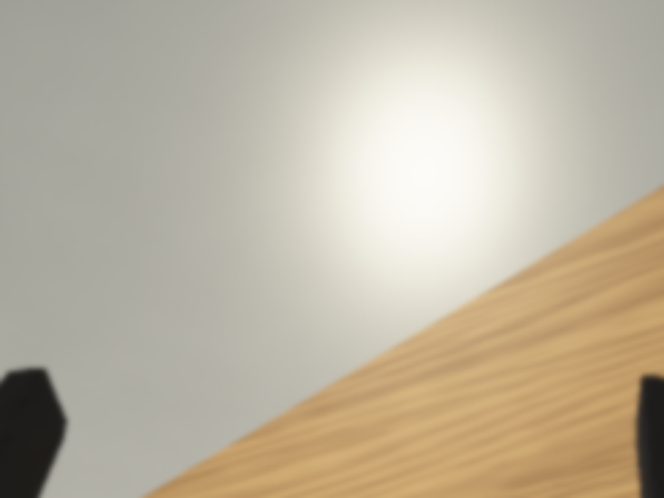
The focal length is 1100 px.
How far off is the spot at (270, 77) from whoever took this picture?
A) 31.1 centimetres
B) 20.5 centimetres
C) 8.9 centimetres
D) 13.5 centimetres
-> B
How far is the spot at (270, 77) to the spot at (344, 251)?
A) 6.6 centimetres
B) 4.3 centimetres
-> B
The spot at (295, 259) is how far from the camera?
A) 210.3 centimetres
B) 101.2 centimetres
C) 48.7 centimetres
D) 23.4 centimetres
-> D
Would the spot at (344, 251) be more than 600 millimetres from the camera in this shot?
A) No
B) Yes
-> A
